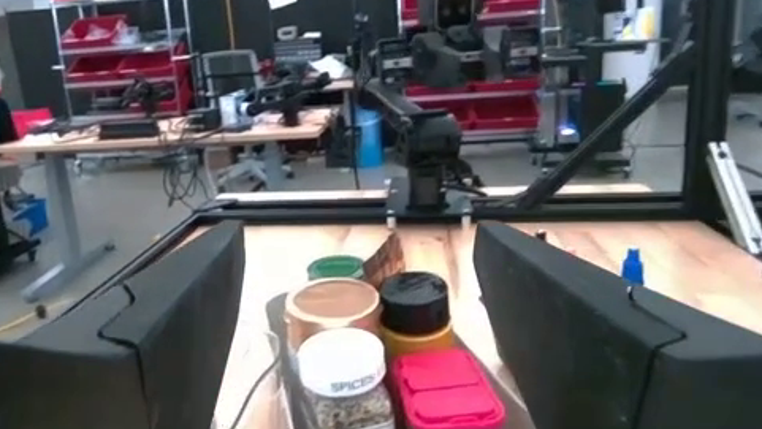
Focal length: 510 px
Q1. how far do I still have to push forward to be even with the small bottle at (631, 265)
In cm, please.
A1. Approximately 19.6 cm

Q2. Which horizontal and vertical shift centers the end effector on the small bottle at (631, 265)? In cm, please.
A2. 19.7 cm to the right, 12.6 cm down

